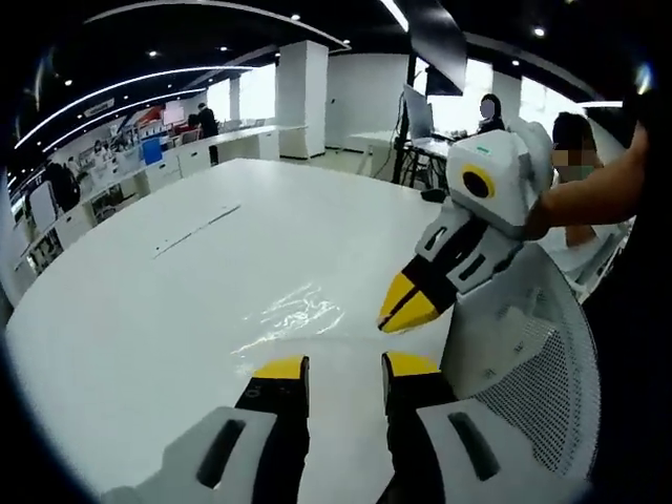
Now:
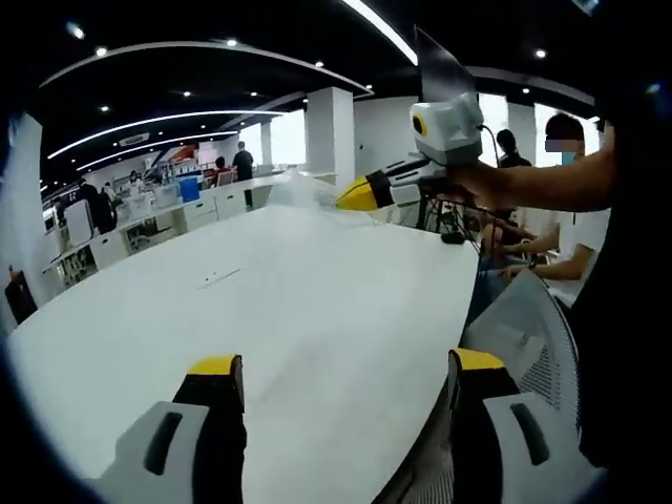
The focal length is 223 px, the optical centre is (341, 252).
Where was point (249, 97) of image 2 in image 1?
[218, 52]
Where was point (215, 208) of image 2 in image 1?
[179, 167]
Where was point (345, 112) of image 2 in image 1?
[319, 67]
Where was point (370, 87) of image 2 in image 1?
[347, 42]
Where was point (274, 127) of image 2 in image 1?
[243, 82]
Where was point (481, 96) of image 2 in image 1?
[469, 61]
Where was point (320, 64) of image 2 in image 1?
[297, 17]
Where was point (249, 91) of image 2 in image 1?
[219, 46]
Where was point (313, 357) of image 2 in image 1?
[275, 341]
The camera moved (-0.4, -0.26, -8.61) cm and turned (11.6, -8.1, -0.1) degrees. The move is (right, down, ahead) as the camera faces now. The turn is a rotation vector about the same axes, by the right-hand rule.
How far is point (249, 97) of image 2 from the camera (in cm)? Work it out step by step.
In image 1: (218, 52)
Lens distortion: too large to triangulate
Depth by eye ≈ 393.6 cm
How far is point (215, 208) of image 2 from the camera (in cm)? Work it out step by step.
In image 1: (179, 167)
Lens distortion: too large to triangulate
Depth by eye ≈ 215.9 cm
